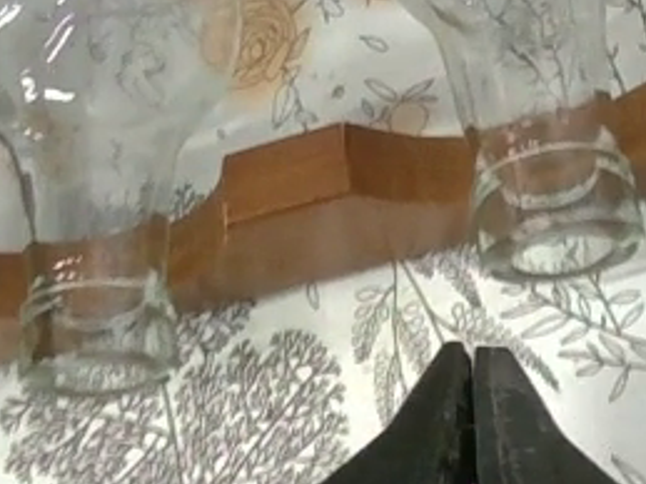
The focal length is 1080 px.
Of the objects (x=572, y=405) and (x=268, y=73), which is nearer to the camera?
(x=572, y=405)

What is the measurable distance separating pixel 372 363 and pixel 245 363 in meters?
0.030

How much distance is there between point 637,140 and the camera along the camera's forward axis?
0.648ft

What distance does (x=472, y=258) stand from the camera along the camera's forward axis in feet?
0.752

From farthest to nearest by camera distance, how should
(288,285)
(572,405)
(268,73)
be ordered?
(268,73) > (288,285) > (572,405)

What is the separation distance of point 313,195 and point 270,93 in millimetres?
74

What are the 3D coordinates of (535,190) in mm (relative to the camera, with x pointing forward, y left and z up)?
(175, -35, 8)

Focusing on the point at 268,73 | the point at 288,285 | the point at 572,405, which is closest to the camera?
the point at 572,405

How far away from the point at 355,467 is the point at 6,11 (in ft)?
0.526

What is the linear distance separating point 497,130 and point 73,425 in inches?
5.06

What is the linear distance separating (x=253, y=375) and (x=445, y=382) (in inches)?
4.74

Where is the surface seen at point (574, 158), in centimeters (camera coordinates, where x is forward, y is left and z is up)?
(17.6, -4.2, 1.4)

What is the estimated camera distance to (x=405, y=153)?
20.8cm

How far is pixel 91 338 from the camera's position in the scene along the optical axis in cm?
21.1

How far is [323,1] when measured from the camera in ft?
0.899

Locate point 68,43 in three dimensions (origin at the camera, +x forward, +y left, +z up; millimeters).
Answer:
(229, 51, 40)

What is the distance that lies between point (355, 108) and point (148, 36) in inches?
1.97

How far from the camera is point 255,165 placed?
20.9 centimetres

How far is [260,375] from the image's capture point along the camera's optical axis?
0.789ft

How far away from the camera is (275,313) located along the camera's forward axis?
0.805ft

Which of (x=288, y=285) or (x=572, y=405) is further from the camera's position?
(x=288, y=285)

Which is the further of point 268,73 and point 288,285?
point 268,73

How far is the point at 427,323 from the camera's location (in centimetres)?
22.8
